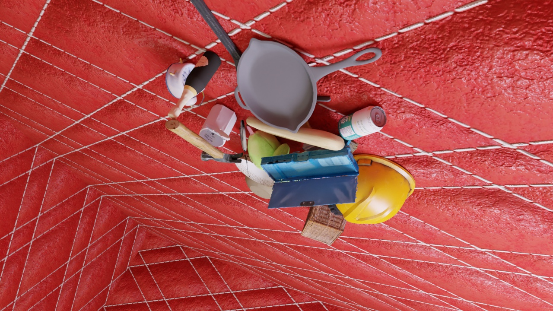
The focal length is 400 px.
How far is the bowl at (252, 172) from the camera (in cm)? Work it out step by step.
Opposite edges: (239, 163), (272, 186)
Actual size ≈ 12.6 cm
Apparent size = √((272 − 239)² + (186 − 163)²) = 40 px
Depth = focal length × actual size ÷ apparent size = 400 × 12.6 ÷ 40 = 126.0 cm
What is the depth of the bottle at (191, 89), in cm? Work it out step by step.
Opposite edges: (215, 53), (171, 118)
Actual size ≈ 17.6 cm
Apparent size = √((215 − 171)² + (118 − 53)²) = 78 px
Depth = focal length × actual size ÷ apparent size = 400 × 17.6 ÷ 78 = 90.3 cm
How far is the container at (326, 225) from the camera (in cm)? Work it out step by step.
Opposite edges: (334, 205), (321, 242)
Actual size ≈ 13.0 cm
Apparent size = √((334 − 321)² + (242 − 205)²) = 39 px
Depth = focal length × actual size ÷ apparent size = 400 × 13.0 ÷ 39 = 133.3 cm
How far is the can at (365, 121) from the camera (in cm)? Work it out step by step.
Opposite edges: (338, 130), (385, 114)
Actual size ≈ 10.5 cm
Apparent size = √((385 − 338)² + (130 − 114)²) = 50 px
Depth = focal length × actual size ÷ apparent size = 400 × 10.5 ÷ 50 = 84.0 cm
